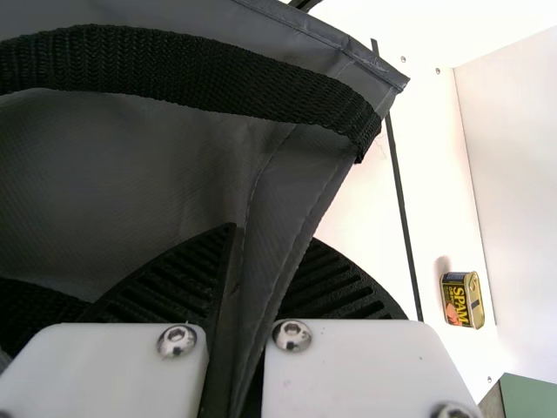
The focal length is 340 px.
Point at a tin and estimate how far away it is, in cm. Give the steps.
Pixel: (463, 301)
Opposite edges: (458, 271), (465, 327)
Size in the image = sqrt((465 - 458)**2 + (327 - 271)**2) = 56 px
True size ~ 9.6 cm
Distance = focal length * true size / size in the image = 340 * 9.6 / 56 = 58.3 cm
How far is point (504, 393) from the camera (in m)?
1.83
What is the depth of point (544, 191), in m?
0.65
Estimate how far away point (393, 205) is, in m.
0.56
